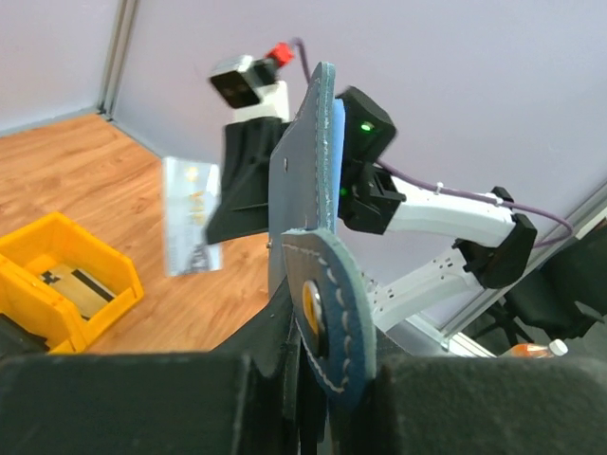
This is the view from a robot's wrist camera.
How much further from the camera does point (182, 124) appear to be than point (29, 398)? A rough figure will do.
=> 974 mm
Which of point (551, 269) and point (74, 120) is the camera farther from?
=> Point (551, 269)
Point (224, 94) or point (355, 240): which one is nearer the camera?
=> Point (224, 94)
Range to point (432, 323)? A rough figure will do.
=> 999 mm
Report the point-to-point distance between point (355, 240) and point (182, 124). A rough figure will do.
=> 504 mm
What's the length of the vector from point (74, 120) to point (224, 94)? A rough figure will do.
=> 702 mm
